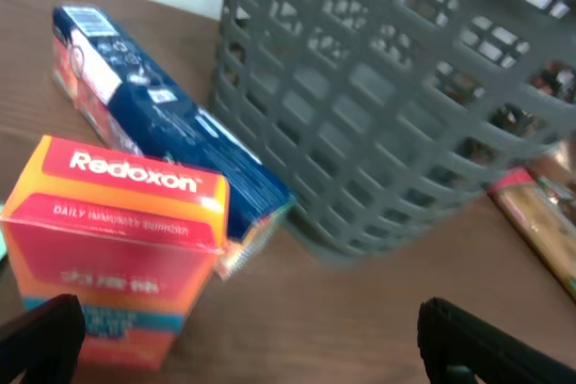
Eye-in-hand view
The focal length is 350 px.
Query: Tool tip moves 2 in along its heading. Still short of the orange Redoxon box near x=113, y=214 afterwards?
Result: No.
Query: Compared with the jaws, is the orange Redoxon box near x=113, y=214 on the left or the right?
Result: Left.
Query: Is it an upward or downward move in the gripper's image to point at the orange Redoxon box near x=113, y=214?
Result: Up.
